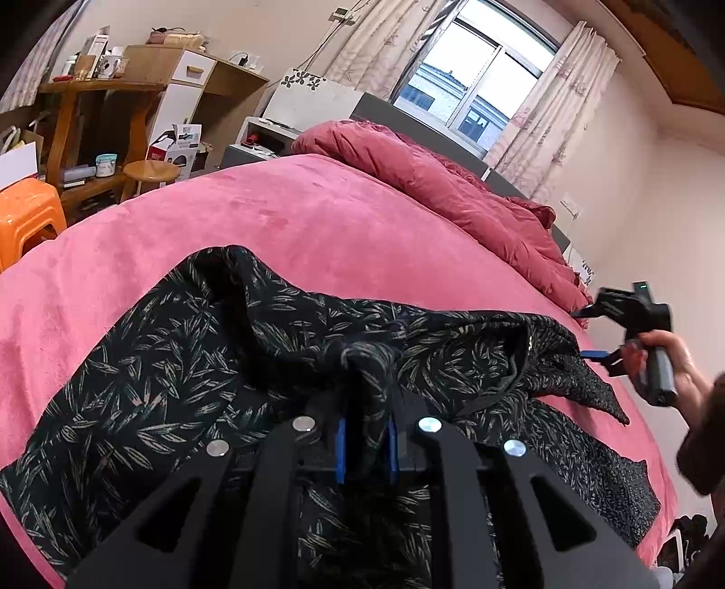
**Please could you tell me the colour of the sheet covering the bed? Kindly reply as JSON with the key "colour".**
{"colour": "pink"}

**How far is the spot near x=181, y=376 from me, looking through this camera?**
3.9 inches

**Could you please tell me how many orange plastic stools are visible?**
There is one orange plastic stool, at the left edge of the photo.

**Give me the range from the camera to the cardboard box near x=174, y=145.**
33.6 inches

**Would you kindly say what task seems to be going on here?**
Someone seems to be using hand-held grippers to fold or spread out a patterned garment on a bed.

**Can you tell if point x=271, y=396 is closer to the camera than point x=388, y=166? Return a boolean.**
true

